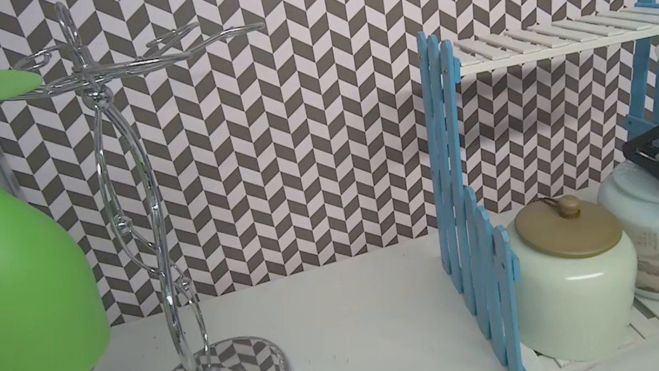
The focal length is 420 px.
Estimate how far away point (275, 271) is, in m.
0.630
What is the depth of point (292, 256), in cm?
62.8
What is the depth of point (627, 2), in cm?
64.3
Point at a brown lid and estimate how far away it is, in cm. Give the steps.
Pixel: (572, 228)
Endpoints: (564, 257), (573, 195)
Size in the image = sqrt((573 - 564)^2 + (257 - 195)^2) = 63 px
Actual size: about 6.0 cm
Distance from the camera = focal length * actual size / size in the image = 420 * 6.0 / 63 = 40.0 cm
